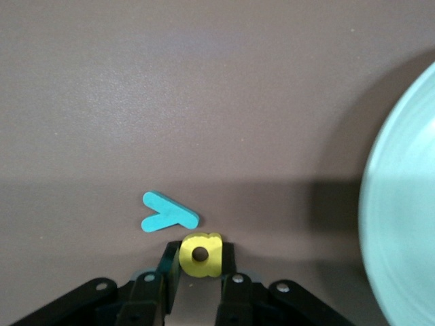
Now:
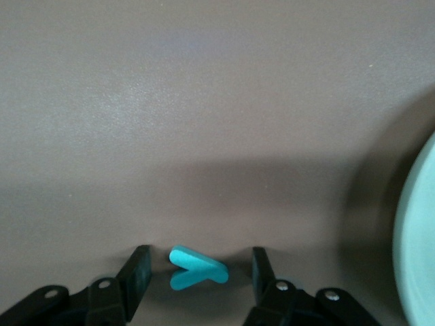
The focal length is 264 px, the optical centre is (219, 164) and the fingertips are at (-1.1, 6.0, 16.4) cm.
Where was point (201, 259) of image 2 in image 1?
[173, 204]
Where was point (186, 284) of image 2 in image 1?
[157, 227]
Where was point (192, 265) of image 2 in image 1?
[163, 209]
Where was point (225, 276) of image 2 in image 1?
[195, 223]
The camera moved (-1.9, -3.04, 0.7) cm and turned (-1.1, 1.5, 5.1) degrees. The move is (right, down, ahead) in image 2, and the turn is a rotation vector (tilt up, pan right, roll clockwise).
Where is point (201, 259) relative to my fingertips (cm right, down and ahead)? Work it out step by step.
Match in image 1: (173, 204)
Lens distortion: small
Corrected for the turn = (173, 204) rotated by (1.1, -1.5, -5.1) degrees = (170, 203)
Parallax in y = 203 - 259 = -56 px
Pixels from centre = 203 - 164 = 39 px
Depth = (focal length * move down - pixels from centre * move ahead) / parallax = (264 * (-3.04) - 39 * 0.7) / (-56) = (-802.56 - 27.3) / (-56) = -829.86 / (-56) = 14.8 cm
Right of the camera = (x - centre x) * depth / focal length = (201 - 219) * 14.8 / 264 = -1.0 cm
Down from the camera = (y - centre y) * depth / focal length = (259 - 164) * 14.8 / 264 = 5.3 cm
Offset = (right, down, depth) - fingertips = (-1.0, 5.3, 14.8) - (-1.1, 6.0, 16.4) = (0.1, -0.7, -1.6) cm
Between the fingers? yes
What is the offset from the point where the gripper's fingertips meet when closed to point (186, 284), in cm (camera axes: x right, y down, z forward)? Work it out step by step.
Match in image 1: (157, 227)
Lens distortion: small
Corrected for the turn = (157, 227) rotated by (1.1, -1.5, -5.1) degrees = (156, 228)
Parallax in y = 228 - 284 = -56 px
Pixels from centre = 228 - 164 = 64 px
Depth = (focal length * move down - pixels from centre * move ahead) / parallax = (264 * (-3.04) - 64 * 0.7) / (-56) = (-802.56 - 44.8) / (-56) = -847.36 / (-56) = 15.1 cm
Right of the camera = (x - centre x) * depth / focal length = (186 - 219) * 15.1 / 264 = -1.9 cm
Down from the camera = (y - centre y) * depth / focal length = (284 - 164) * 15.1 / 264 = 6.9 cm
Offset = (right, down, depth) - fingertips = (-1.9, 6.9, 15.1) - (-1.1, 6.0, 16.4) = (-0.8, 0.9, -1.3) cm
Between the fingers? yes
